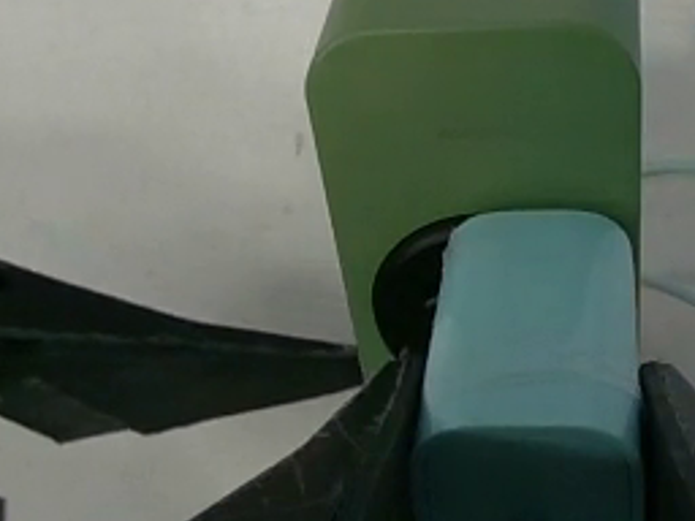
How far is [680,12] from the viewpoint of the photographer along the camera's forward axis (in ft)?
0.859

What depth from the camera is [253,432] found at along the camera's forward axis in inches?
13.91

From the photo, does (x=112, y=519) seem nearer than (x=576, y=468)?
No

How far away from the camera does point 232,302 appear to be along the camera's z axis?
348mm

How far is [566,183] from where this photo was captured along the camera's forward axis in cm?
14.7

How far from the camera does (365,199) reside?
15.5cm

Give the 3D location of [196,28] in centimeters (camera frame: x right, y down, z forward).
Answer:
(-4.4, -7.0, 33.7)

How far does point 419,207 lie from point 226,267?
0.198 m

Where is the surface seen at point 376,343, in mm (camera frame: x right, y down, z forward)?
(5, 13, 171)

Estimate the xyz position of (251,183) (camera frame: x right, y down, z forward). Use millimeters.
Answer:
(-28, -24, 337)

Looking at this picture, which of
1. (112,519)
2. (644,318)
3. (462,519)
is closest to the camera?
(462,519)

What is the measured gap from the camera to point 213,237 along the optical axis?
1.139 ft

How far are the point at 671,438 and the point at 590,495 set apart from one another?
0.015 m

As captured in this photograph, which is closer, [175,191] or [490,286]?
[490,286]

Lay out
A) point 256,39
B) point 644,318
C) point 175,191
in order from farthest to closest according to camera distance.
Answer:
point 175,191 > point 256,39 > point 644,318

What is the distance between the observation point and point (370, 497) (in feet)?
0.331

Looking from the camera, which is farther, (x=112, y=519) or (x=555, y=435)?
(x=112, y=519)

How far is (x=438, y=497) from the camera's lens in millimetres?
127

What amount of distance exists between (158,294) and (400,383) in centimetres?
23.6

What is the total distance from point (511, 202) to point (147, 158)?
8.77 inches

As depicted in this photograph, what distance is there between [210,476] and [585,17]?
0.862 feet

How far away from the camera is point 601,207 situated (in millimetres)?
148
